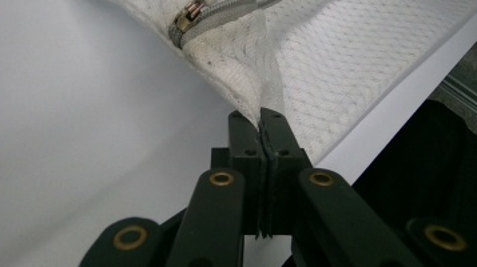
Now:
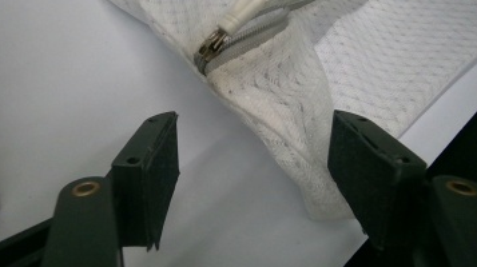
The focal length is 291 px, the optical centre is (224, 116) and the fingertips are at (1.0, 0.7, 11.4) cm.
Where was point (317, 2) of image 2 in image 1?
[276, 4]
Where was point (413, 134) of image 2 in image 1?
[353, 137]
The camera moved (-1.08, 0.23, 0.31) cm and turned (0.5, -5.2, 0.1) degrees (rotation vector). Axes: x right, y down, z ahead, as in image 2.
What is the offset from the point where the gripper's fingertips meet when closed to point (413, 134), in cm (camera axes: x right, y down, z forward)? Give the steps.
Match in image 1: (353, 137)
Lens distortion: small
Corrected for the turn = (353, 137) rotated by (-0.5, 5.2, -0.1) degrees = (386, 140)
Parallax in x = 386 - 413 = -27 px
Pixels from centre = 386 - 224 = 162 px
Depth = (focal length × move right - pixels from centre × move ahead) / parallax = (291 × (-1.08) - 162 × 0.31) / (-27) = (-314.28 - 50.22) / (-27) = -364.5 / (-27) = 13.5 cm
Right of the camera = (x - centre x) × depth / focal length = (413 - 224) × 13.5 / 291 = 8.8 cm
Down from the camera = (y - centre y) × depth / focal length = (134 - 116) × 13.5 / 291 = 0.8 cm
Offset = (right, down, depth) - fingertips = (8.8, 0.8, 13.5) - (1.0, 0.7, 11.4) = (7.8, 0.1, 2.1) cm
Would the fingertips close on that exact spot? no
